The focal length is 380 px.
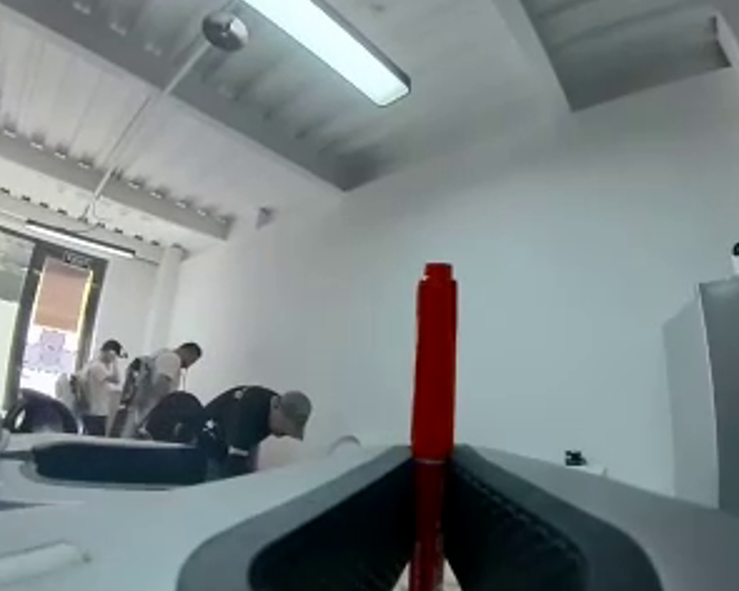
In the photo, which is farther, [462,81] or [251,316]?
[251,316]

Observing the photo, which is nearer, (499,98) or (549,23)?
(549,23)

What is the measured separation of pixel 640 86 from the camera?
1.408 metres

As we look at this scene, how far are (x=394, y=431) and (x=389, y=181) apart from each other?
1555mm

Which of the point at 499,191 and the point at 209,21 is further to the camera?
the point at 499,191

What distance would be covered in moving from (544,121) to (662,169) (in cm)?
68.6

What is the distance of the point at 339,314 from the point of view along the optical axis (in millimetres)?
2460

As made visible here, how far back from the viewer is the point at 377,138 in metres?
2.386

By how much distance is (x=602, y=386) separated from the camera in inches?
51.56

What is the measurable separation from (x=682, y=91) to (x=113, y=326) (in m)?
5.873

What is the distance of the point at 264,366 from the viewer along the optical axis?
2.923m

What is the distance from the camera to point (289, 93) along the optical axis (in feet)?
6.692

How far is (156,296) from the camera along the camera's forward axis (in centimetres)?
453.9

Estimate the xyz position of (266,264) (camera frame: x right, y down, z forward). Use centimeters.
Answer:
(-88.3, -26.1, 324.1)

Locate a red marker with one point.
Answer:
(434, 479)

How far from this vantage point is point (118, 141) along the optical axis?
253.9 centimetres

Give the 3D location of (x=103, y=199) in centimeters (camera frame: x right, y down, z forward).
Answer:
(-243.5, -82.6, 310.9)

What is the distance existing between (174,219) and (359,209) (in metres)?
2.099
